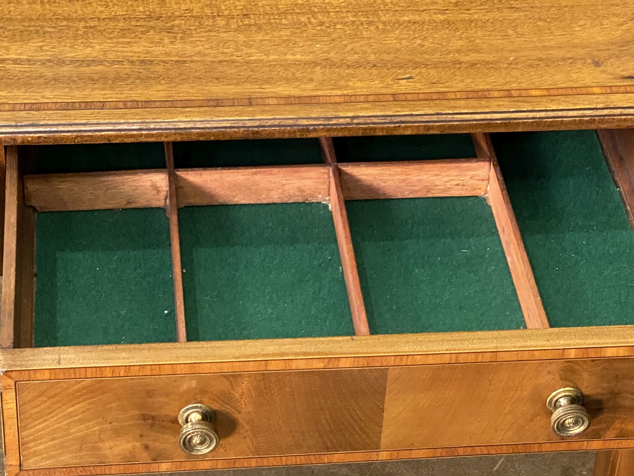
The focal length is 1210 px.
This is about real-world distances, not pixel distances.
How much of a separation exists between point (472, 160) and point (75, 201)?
1.24 feet

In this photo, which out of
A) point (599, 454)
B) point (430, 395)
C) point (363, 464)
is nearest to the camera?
point (430, 395)

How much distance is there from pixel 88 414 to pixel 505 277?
0.41 m

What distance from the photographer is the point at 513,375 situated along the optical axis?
92 cm

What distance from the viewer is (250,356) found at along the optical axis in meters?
0.89

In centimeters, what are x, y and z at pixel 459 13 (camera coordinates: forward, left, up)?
(107, -13, 20)

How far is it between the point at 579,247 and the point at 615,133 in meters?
0.14

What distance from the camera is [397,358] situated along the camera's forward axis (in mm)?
897

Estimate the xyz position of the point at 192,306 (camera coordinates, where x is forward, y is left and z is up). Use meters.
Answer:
(1.07, 0.11, -0.06)

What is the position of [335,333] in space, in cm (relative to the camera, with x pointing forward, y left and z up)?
(106, -2, -8)

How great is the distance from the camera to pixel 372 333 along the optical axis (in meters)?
1.07

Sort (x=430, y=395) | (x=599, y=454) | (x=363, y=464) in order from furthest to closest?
(x=363, y=464) > (x=599, y=454) > (x=430, y=395)

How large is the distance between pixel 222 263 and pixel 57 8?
268mm

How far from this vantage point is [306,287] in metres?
1.09

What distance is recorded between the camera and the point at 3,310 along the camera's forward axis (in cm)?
92

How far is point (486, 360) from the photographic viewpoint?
91cm

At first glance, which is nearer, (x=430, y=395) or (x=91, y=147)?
(x=430, y=395)

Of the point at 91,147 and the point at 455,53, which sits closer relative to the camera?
the point at 455,53

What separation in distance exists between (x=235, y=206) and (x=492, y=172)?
25cm

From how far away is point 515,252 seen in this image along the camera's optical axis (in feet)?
3.54

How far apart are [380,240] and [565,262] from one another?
0.17m

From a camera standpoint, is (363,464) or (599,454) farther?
(363,464)

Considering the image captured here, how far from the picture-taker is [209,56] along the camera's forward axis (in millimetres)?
1005
